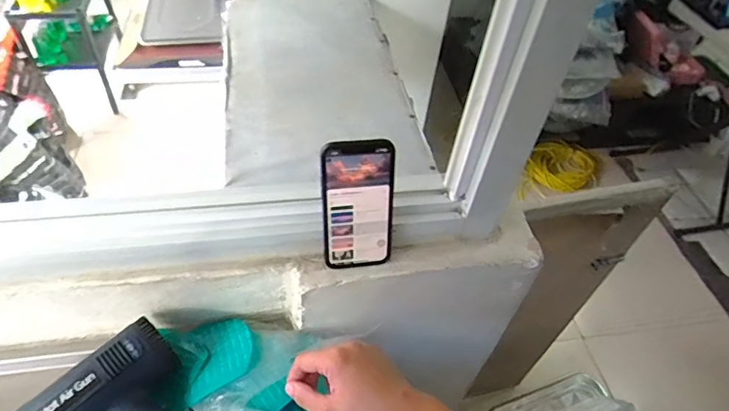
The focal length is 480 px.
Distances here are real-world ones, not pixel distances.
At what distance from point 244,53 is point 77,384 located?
0.656m

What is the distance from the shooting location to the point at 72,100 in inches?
73.55

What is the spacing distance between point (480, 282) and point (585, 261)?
42.1 cm

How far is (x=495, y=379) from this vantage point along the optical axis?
1331mm

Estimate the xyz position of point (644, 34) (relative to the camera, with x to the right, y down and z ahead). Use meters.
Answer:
(1.040, -0.633, 1.796)

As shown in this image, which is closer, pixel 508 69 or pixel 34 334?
pixel 508 69

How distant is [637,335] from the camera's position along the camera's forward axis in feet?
4.742

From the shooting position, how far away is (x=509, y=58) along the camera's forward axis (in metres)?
0.407

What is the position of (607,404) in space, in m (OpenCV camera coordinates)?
(0.480, 0.394, 0.958)

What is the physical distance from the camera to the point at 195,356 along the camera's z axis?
0.562 m

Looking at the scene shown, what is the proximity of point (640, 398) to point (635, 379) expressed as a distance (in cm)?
5.6

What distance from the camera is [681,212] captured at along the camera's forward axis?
1.802m

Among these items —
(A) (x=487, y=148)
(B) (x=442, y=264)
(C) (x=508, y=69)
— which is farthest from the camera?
(B) (x=442, y=264)

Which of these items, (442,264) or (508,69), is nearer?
(508,69)

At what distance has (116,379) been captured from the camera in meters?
0.482

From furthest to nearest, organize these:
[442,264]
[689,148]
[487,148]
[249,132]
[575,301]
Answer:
[689,148] → [575,301] → [249,132] → [442,264] → [487,148]

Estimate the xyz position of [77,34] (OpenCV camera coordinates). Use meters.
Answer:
(-1.165, -0.695, 1.938)

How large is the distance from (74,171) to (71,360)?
1219mm

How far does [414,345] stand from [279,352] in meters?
0.222

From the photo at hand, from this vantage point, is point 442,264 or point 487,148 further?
point 442,264

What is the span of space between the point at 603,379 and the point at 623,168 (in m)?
0.923

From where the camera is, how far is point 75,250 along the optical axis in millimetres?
489

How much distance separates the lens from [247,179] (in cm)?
71.6
